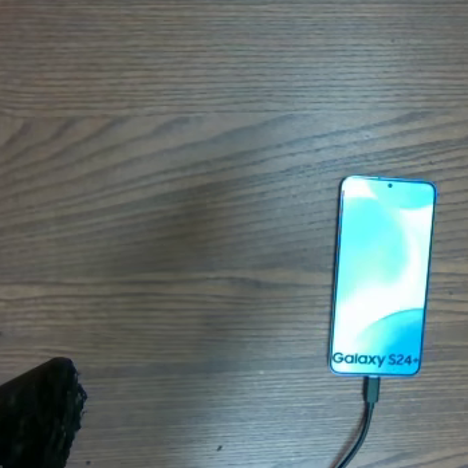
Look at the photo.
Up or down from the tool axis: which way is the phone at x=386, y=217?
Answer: It's down.
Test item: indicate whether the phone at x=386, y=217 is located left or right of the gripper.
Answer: Right, as far as I can tell.
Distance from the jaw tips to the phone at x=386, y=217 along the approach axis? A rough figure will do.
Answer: Something like 239 mm.
